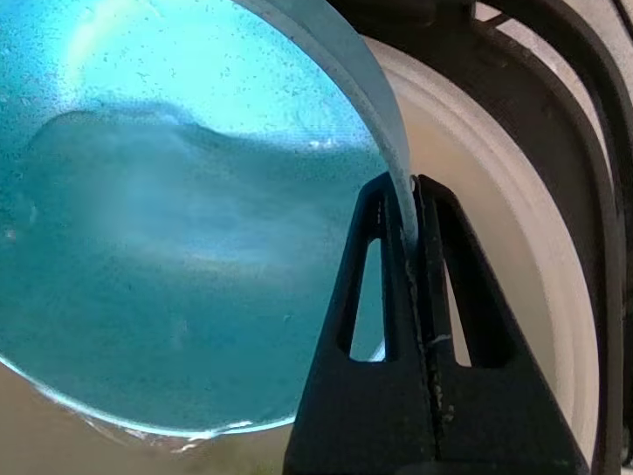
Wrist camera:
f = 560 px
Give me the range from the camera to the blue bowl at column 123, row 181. Maybe 16.2 centimeters.
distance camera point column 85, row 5 That's 12.7 centimeters.
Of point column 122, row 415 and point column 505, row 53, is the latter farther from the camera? yes
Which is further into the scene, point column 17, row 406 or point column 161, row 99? Point column 17, row 406 sits farther back.
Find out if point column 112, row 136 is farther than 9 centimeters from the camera yes
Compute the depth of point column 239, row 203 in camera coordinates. Its depth is about 16.9 centimeters.
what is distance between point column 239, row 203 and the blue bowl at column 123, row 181 About 3.3 centimeters apart.
